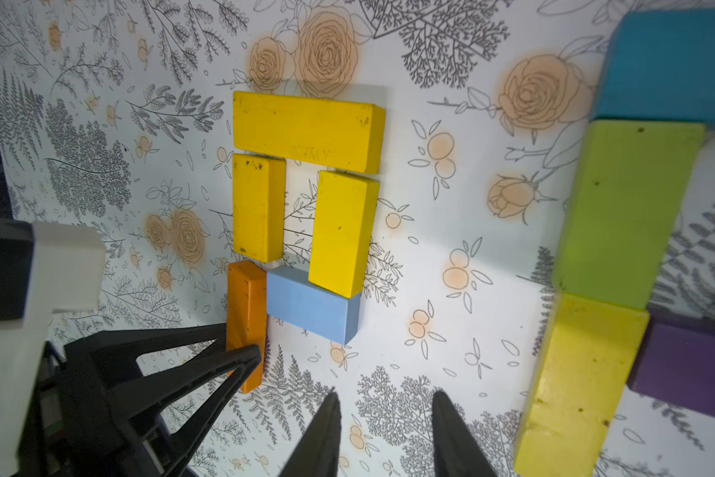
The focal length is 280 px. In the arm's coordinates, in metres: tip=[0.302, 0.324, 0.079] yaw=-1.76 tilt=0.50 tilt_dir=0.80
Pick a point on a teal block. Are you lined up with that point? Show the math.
Teal block: at (691, 65)
Where the gripper would land: (434, 323)
Error right in the picture: about 0.080 m
Error up in the picture: about 0.102 m
Picture right, in the arm's axes = (cos(yaw), sin(yaw)) = (cos(-1.76), sin(-1.76)) = (-0.188, -0.982)
Picture up, in the arm's axes = (-sin(yaw), cos(yaw)) = (0.982, -0.188)
Move = error right * picture right + error up * picture up = 0.080 * (-0.188, -0.982) + 0.102 * (0.982, -0.188) = (0.085, -0.098) m
Goal = tip + move = (0.302, 0.324) + (0.085, -0.098) = (0.387, 0.226) m
Length of the move = sqrt(0.085^2 + (-0.098)^2) = 0.130 m
Lined up (within 0.02 m)? 0.130 >= 0.02, so no
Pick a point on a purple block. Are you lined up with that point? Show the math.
Purple block: at (709, 372)
Where the gripper would land: (434, 323)
Error right in the picture: about 0.101 m
Error up in the picture: about 0.009 m (as if seen from straight overhead; perspective puts the point's pixel below the landing spot)
Picture right, in the arm's axes = (cos(yaw), sin(yaw)) = (cos(-1.76), sin(-1.76)) = (-0.188, -0.982)
Picture up, in the arm's axes = (-sin(yaw), cos(yaw)) = (0.982, -0.188)
Move = error right * picture right + error up * picture up = 0.101 * (-0.188, -0.982) + 0.009 * (0.982, -0.188) = (-0.010, -0.101) m
Goal = tip + move = (0.302, 0.324) + (-0.010, -0.101) = (0.292, 0.223) m
Length of the move = sqrt((-0.010)^2 + (-0.101)^2) = 0.101 m
Lined up (within 0.02 m)? 0.101 >= 0.02, so no
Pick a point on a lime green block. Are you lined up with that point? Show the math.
Lime green block: at (626, 209)
Where the gripper would land: (434, 323)
Error right in the picture: about 0.070 m
Error up in the picture: about 0.060 m
Picture right, in the arm's axes = (cos(yaw), sin(yaw)) = (cos(-1.76), sin(-1.76)) = (-0.188, -0.982)
Picture up, in the arm's axes = (-sin(yaw), cos(yaw)) = (0.982, -0.188)
Move = error right * picture right + error up * picture up = 0.070 * (-0.188, -0.982) + 0.060 * (0.982, -0.188) = (0.046, -0.080) m
Goal = tip + move = (0.302, 0.324) + (0.046, -0.080) = (0.348, 0.244) m
Length of the move = sqrt(0.046^2 + (-0.080)^2) = 0.092 m
Lined up (within 0.02 m)? 0.092 >= 0.02, so no
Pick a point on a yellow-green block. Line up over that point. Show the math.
Yellow-green block: at (577, 385)
Where the gripper would land: (434, 323)
Error right in the picture: about 0.063 m
Error up in the picture: about -0.007 m
Picture right, in the arm's axes = (cos(yaw), sin(yaw)) = (cos(-1.76), sin(-1.76)) = (-0.188, -0.982)
Picture up, in the arm's axes = (-sin(yaw), cos(yaw)) = (0.982, -0.188)
Move = error right * picture right + error up * picture up = 0.063 * (-0.188, -0.982) + (-0.007) * (0.982, -0.188) = (-0.019, -0.061) m
Goal = tip + move = (0.302, 0.324) + (-0.019, -0.061) = (0.283, 0.263) m
Length of the move = sqrt((-0.019)^2 + (-0.061)^2) = 0.064 m
Lined up already (within 0.02 m)? 0.064 >= 0.02, so no
